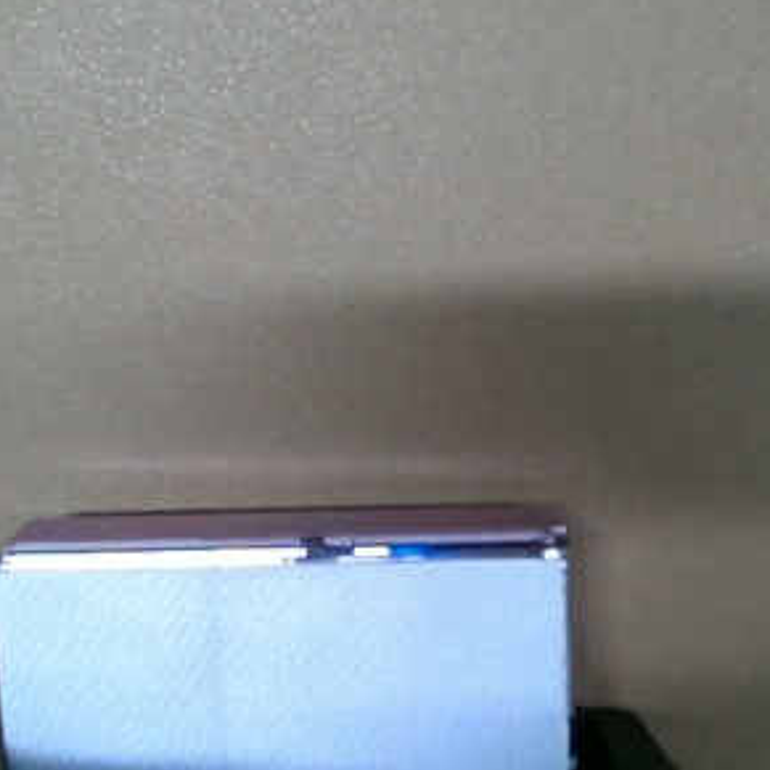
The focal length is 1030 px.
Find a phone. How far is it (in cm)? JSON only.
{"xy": [284, 747], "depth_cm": 13.1}
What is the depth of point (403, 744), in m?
0.129
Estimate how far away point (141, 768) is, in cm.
13.3
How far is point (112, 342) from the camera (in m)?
0.142
